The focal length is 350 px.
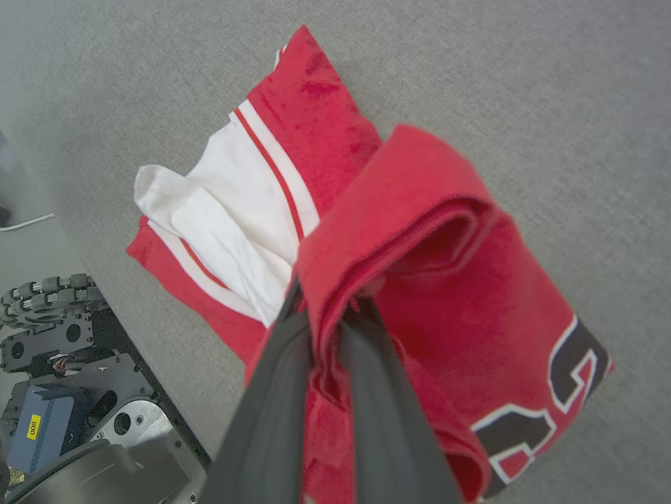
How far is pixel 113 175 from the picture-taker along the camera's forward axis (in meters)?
0.266

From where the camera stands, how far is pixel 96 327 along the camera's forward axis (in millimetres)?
475

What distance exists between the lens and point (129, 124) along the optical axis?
26.7 centimetres

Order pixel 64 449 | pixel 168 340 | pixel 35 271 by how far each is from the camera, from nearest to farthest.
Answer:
pixel 168 340 < pixel 64 449 < pixel 35 271

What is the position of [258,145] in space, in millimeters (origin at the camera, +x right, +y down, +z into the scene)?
(-47, -65, 206)

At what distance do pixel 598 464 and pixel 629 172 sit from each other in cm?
14.9

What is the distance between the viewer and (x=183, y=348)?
0.755 feet

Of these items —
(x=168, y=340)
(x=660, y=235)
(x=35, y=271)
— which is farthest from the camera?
(x=35, y=271)

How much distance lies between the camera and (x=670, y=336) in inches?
6.44

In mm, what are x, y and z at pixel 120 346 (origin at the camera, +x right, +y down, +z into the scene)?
(-328, 143, 504)

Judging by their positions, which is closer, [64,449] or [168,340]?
[168,340]

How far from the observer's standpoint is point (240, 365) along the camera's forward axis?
0.215 metres

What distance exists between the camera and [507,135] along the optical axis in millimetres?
198

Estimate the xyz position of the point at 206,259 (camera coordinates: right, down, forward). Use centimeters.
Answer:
(-7.8, 0.4, 20.3)

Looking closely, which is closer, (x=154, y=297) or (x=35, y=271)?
(x=154, y=297)

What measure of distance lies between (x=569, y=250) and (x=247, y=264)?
0.173 m

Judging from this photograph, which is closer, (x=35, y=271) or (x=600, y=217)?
(x=600, y=217)

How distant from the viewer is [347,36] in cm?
23.5

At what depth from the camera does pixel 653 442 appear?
158 millimetres

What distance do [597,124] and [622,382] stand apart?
138 millimetres

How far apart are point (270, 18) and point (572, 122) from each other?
0.218 metres

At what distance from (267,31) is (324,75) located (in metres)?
0.086

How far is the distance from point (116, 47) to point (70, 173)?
11.8 cm
